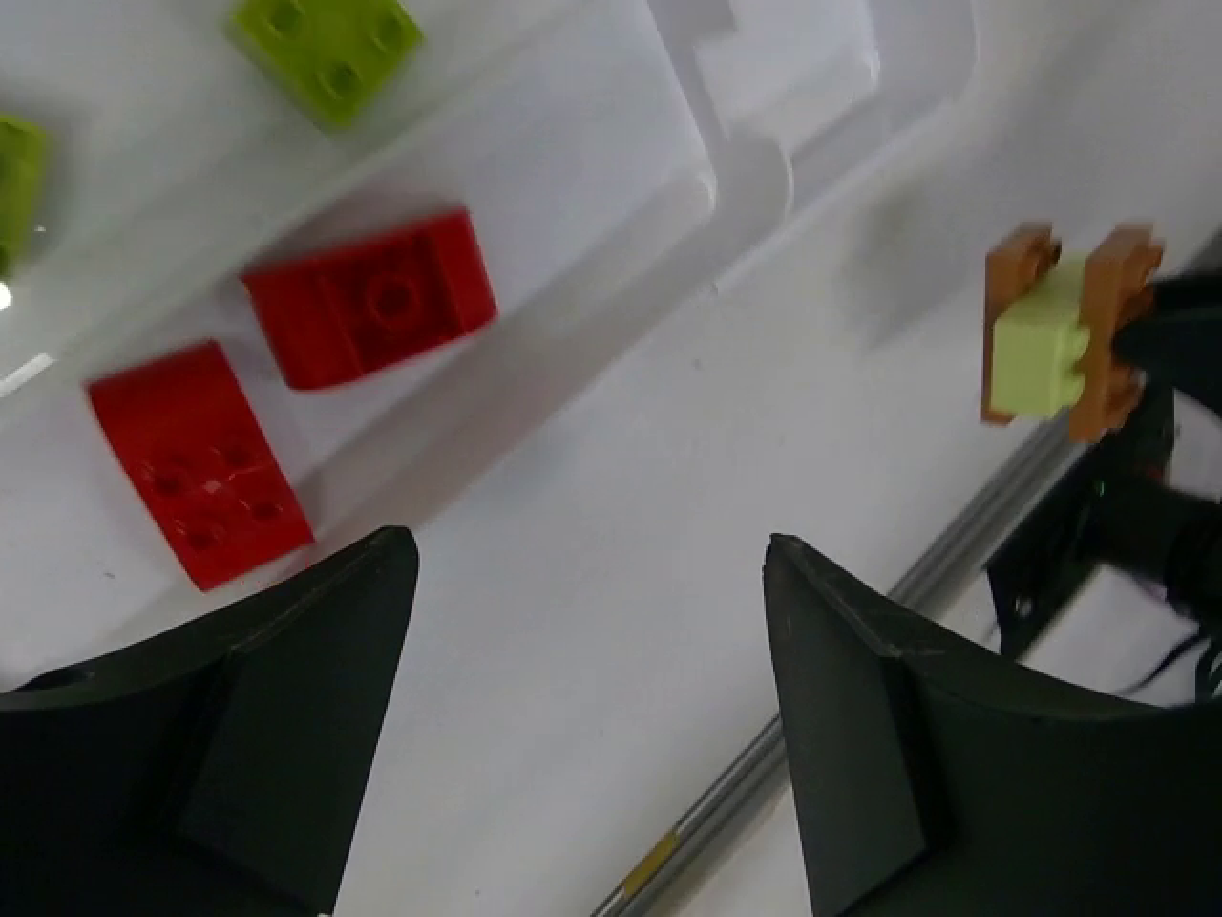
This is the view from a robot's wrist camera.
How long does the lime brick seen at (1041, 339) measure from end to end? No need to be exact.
0.05 m.
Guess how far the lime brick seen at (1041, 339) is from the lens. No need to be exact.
0.23 m.
